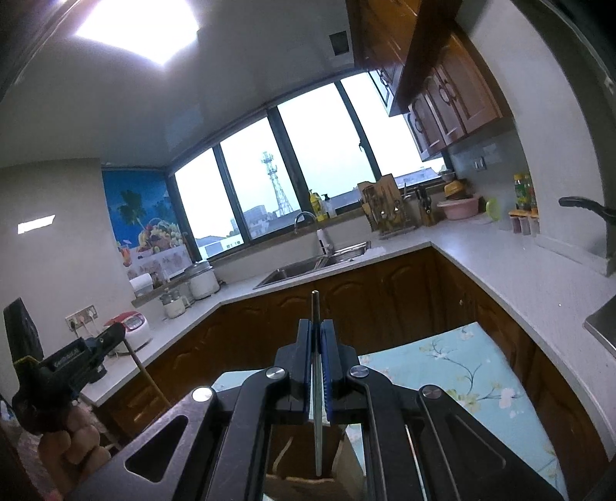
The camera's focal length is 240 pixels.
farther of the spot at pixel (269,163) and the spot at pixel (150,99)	spot at pixel (269,163)
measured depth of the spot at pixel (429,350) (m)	0.48
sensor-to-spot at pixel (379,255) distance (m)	1.27
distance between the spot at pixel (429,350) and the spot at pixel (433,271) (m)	0.86
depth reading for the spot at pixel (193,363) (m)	1.19
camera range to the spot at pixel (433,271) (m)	1.22
